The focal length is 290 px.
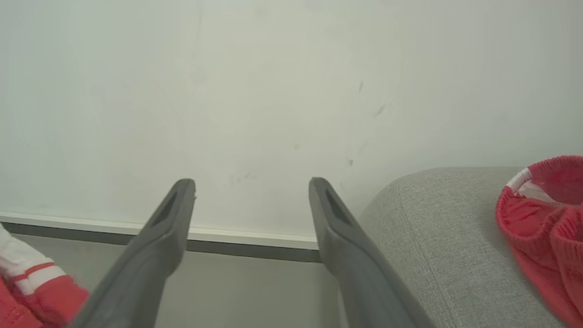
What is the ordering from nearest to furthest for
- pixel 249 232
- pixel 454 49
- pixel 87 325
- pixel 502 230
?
pixel 87 325
pixel 502 230
pixel 454 49
pixel 249 232

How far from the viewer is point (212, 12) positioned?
15.51 inches

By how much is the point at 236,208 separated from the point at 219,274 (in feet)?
0.51

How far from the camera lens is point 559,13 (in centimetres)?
37.7

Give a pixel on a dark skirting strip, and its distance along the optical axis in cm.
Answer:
(250,249), 60.4 cm

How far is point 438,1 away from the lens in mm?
379

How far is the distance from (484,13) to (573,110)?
8.04 inches

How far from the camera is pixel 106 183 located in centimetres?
54.4

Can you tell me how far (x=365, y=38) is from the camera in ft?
1.32

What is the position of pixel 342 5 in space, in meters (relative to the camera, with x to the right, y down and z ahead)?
(0.065, -0.206, 0.385)

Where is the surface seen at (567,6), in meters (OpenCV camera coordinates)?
(0.342, -0.196, 0.372)

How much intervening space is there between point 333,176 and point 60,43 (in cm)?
49.6

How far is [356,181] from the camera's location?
1.673ft

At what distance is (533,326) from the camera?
0.18 m

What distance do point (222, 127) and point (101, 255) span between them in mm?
437

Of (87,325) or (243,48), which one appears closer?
(87,325)

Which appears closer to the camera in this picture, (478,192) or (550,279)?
(550,279)

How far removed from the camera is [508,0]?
14.72 inches
